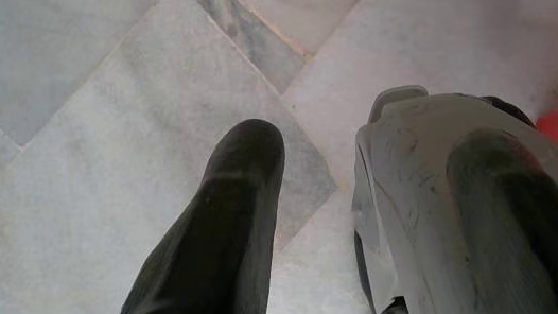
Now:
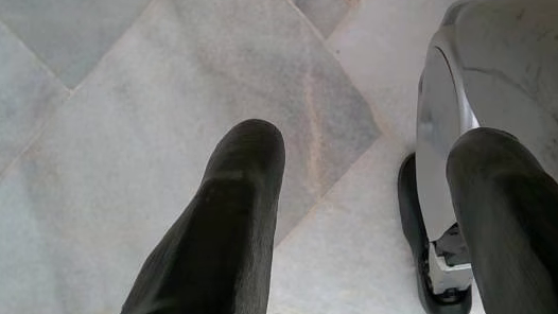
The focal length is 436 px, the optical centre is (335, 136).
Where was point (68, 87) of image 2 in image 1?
[18, 144]
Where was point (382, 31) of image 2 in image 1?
[336, 86]
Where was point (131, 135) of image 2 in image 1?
[84, 192]
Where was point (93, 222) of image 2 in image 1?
[43, 283]
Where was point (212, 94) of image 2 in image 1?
[168, 150]
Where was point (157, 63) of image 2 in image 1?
[112, 119]
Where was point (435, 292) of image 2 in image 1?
out of view
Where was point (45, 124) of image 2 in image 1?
out of view
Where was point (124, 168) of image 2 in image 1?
[77, 226]
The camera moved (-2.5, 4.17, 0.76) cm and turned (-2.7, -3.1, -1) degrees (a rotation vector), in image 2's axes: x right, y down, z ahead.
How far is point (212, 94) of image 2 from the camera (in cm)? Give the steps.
Match in image 1: (168, 150)
Lens distortion: small
With the camera's turn undone = (168, 150) rotated by (2.7, 3.1, 1) degrees = (195, 127)
Shift in y = 127 - 94 = 33 px
Pixels from centre = 127 - 136 = -9 px
Depth = (focal length * move down - pixels from centre * move ahead) / shift = (436 * 4.17 - (-9) * 0.76) / 33 = (1818.12 - (-6.84)) / 33 = 1824.96 / 33 = 55.3 cm
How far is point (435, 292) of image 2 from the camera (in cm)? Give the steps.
Match in image 1: out of view, so can't triangulate
Depth by eye ~ 48.7 cm
